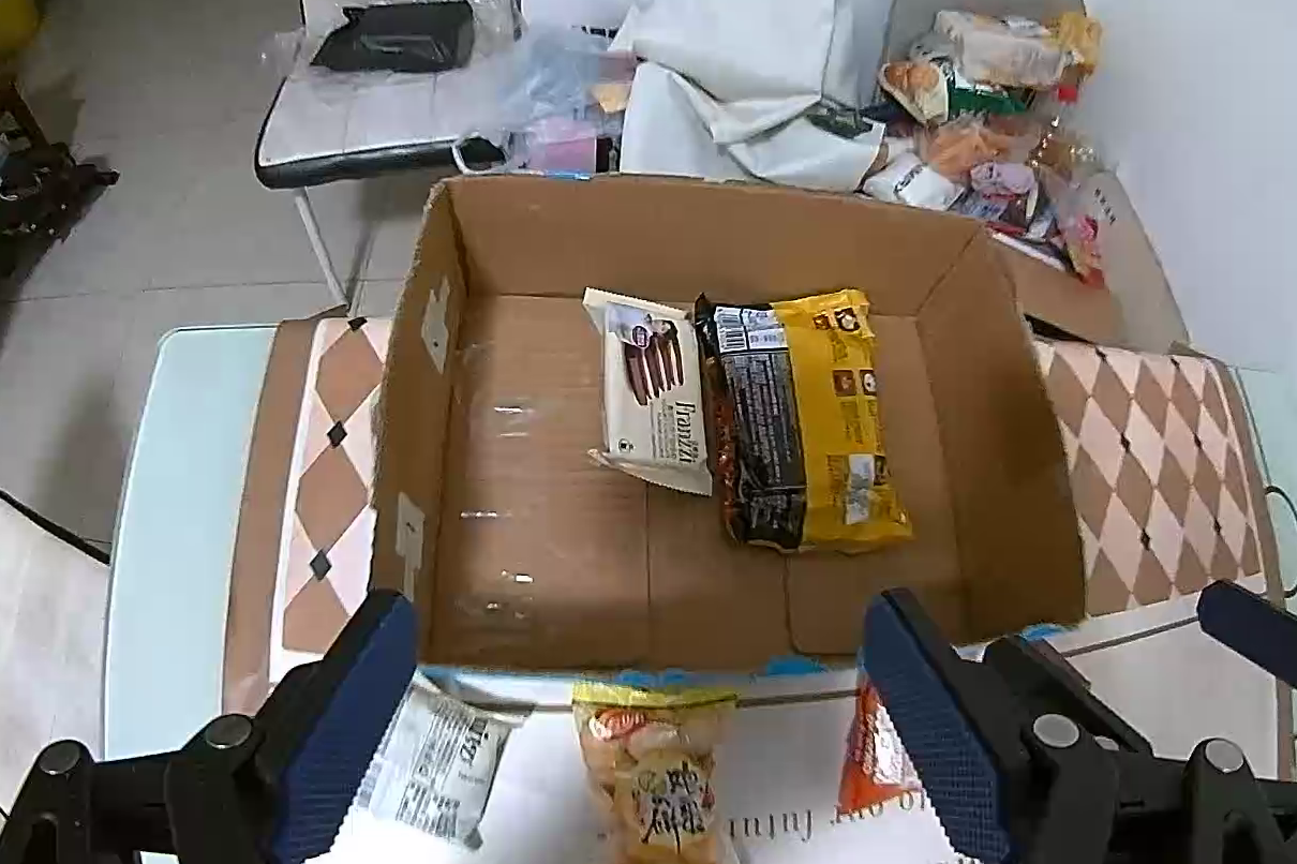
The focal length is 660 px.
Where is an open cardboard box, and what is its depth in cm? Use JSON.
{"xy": [1017, 437], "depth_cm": 32.3}
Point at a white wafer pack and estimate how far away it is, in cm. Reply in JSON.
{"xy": [652, 387], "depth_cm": 36.3}
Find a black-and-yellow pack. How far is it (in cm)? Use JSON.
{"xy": [808, 421], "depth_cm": 35.5}
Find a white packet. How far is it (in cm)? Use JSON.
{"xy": [440, 762], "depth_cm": 29.1}
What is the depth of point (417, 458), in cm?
31.4
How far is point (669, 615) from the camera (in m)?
0.34
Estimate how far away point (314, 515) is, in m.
0.35
